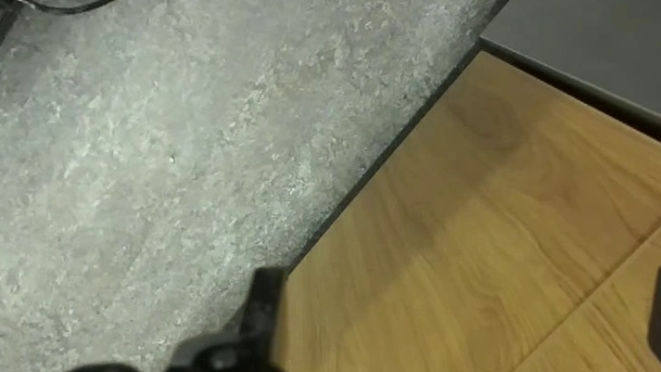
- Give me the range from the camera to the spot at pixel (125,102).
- about 110.4 centimeters
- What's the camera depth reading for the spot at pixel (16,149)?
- about 111.8 centimeters
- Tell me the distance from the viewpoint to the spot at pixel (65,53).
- about 107.5 centimeters
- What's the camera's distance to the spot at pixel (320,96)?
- about 111.7 centimeters
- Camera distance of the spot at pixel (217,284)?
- about 120.6 centimeters
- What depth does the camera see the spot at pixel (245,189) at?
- about 115.8 centimeters
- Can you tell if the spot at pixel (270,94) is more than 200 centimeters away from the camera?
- no
